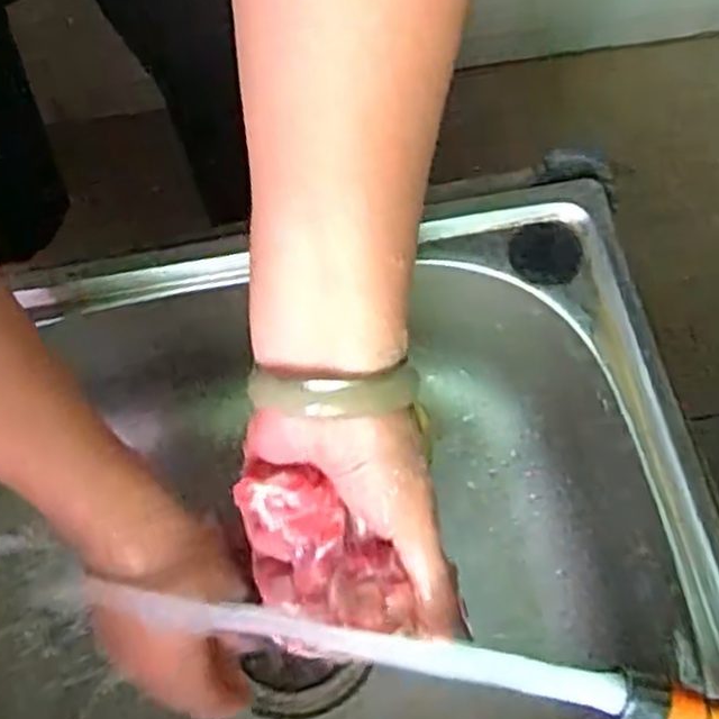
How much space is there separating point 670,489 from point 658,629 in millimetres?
73

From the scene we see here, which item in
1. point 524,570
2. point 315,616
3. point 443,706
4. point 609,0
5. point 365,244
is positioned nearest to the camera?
point 365,244

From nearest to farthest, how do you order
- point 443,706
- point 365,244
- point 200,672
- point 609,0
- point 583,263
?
point 365,244 < point 200,672 < point 583,263 < point 443,706 < point 609,0

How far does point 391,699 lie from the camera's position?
0.663m

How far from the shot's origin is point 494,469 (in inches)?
21.04

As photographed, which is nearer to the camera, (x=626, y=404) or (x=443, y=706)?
(x=626, y=404)

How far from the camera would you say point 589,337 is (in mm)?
427

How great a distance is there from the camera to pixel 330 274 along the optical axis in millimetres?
302

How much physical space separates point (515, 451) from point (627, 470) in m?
0.118

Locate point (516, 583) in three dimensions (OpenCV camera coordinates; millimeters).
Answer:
(97, 139, 510)

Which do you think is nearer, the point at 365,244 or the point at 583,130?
the point at 365,244

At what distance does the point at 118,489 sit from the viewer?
13.89 inches

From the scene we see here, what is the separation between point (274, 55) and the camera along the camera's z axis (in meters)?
0.287

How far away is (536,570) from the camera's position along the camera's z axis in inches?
19.94

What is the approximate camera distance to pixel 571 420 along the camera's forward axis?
0.473 meters

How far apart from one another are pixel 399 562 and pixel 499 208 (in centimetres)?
21.1

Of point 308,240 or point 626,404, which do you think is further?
point 626,404

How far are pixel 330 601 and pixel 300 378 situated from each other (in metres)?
0.099

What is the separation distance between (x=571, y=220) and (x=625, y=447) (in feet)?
0.412

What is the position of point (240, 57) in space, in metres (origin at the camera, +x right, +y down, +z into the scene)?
(-0.044, -0.111, 0.299)

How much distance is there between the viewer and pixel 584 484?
0.477 metres

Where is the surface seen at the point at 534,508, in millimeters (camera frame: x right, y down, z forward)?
(110, 93, 517)

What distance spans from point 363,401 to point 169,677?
177 millimetres
